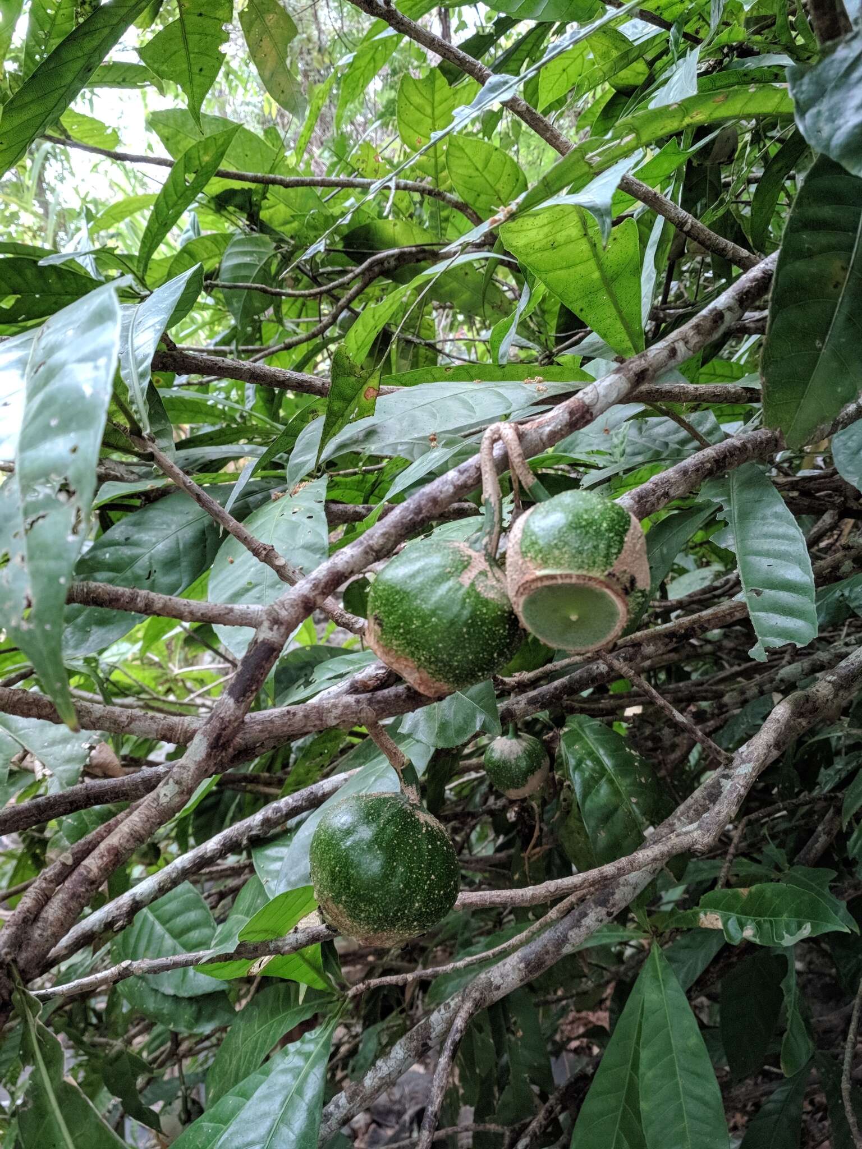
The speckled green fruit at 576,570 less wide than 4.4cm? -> no
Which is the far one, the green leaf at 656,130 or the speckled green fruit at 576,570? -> the green leaf
